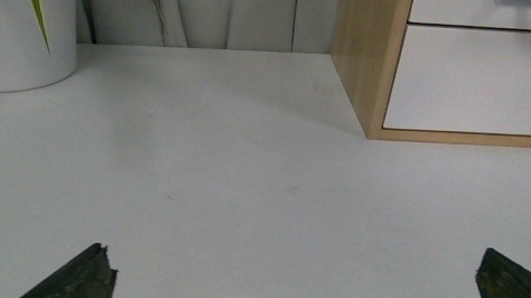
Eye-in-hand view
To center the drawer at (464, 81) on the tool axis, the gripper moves 19 centimeters to the right and 6 centimeters down.
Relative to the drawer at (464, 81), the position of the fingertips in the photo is lower.
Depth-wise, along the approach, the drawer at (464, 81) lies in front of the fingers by 32 centimeters.
